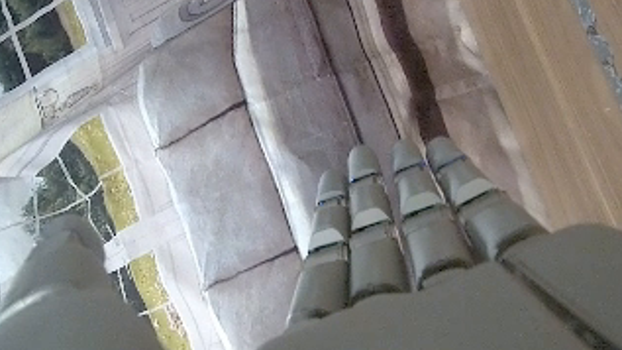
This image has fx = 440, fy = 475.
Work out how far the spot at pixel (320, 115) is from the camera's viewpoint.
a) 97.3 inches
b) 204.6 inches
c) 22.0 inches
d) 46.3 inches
c
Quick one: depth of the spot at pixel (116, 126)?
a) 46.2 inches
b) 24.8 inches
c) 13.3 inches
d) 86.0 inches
b
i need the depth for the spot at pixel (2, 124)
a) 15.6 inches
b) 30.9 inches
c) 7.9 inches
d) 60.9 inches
b
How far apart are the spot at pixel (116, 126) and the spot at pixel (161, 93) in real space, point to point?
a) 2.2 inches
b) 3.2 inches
b
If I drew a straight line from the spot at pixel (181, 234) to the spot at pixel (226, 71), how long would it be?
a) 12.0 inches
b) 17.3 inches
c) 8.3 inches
c
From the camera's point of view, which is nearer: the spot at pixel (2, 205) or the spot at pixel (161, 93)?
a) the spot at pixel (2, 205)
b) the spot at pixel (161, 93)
b
